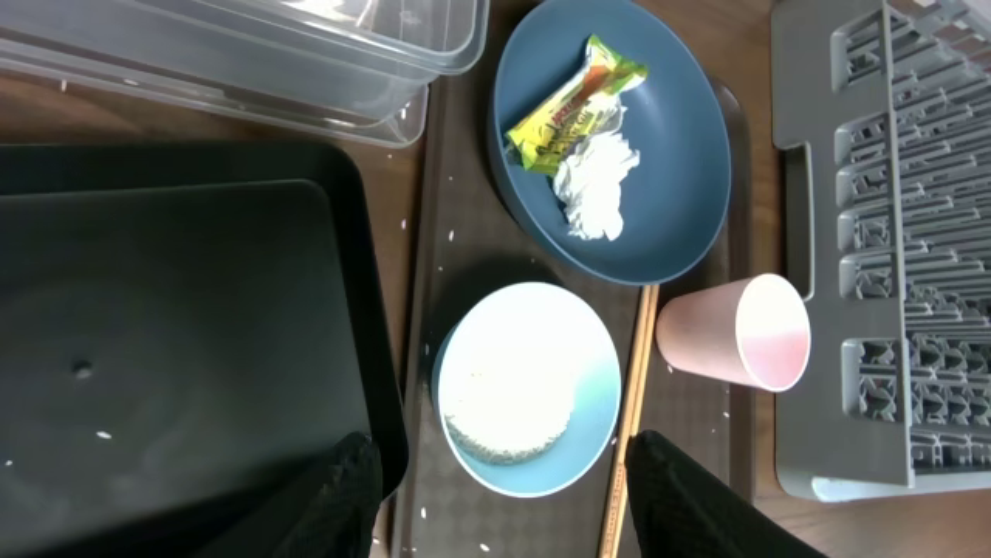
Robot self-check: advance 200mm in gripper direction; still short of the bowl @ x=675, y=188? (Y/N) Y
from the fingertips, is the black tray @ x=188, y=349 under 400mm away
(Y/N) Y
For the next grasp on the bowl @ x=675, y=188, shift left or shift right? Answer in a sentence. Relative to my fingers, the bowl @ x=675, y=188 is on my right.
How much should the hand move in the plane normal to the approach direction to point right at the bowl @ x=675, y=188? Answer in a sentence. The sideways and vertical offset from the gripper's axis to the bowl @ x=675, y=188 is 139mm right and 37mm down.
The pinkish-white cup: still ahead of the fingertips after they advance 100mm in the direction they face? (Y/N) Y
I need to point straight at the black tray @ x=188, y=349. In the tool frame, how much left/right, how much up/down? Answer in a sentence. To line the gripper up with the black tray @ x=188, y=349 in its own frame, it should move 156mm left and 70mm down.
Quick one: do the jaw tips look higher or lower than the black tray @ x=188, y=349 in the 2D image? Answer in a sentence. The jaw tips are lower in the 2D image.
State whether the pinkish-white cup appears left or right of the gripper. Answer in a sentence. From the hand's current position, the pinkish-white cup is to the right.
